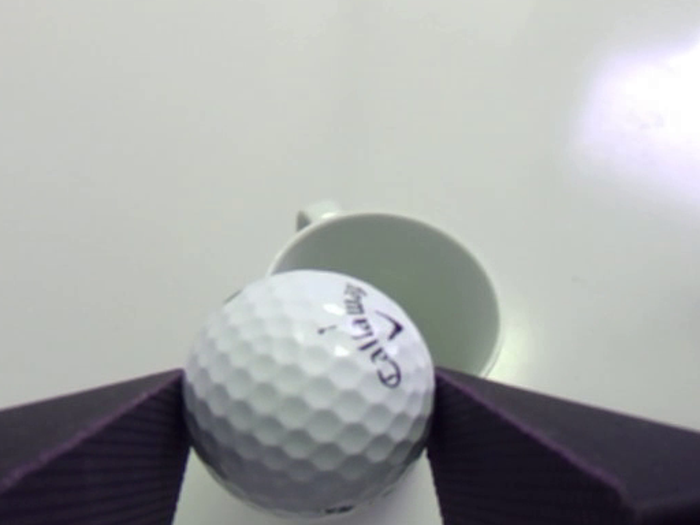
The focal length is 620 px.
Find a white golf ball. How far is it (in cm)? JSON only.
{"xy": [309, 368], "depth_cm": 11.0}
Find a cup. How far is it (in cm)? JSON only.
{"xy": [382, 248], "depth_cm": 23.1}
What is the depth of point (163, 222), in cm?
35.1
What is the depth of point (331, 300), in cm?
12.1
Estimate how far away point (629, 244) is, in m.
0.35
